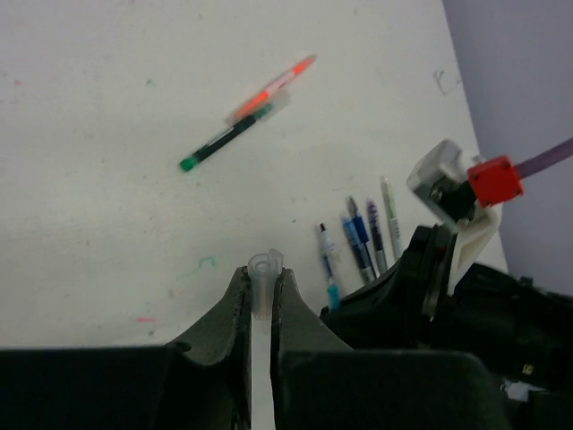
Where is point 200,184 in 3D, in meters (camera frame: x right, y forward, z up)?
(-0.074, 0.283, 0.026)

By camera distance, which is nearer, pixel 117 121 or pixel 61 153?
pixel 61 153

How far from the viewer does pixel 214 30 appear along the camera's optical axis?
316 mm

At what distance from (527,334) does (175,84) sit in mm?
299

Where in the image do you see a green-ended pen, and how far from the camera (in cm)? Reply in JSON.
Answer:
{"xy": [224, 139], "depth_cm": 29.5}

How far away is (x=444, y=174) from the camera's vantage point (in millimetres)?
173

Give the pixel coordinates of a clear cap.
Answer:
[261,291]

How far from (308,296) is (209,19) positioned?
272mm

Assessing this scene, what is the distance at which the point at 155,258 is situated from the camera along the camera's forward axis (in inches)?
9.89

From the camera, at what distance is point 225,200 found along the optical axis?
294mm

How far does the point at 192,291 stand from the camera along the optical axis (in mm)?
264

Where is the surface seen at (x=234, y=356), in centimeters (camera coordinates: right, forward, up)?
(-1.0, 6.3, -2.5)

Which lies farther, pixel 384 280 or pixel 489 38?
pixel 489 38

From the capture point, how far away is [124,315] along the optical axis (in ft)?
0.762

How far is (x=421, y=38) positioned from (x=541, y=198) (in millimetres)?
350

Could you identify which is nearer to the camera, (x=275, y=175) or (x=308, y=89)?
(x=275, y=175)

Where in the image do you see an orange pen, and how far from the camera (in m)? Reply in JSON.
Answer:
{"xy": [282, 81], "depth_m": 0.354}

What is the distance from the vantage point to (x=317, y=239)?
0.351 m

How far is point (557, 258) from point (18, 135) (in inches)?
29.78

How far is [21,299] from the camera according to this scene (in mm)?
200
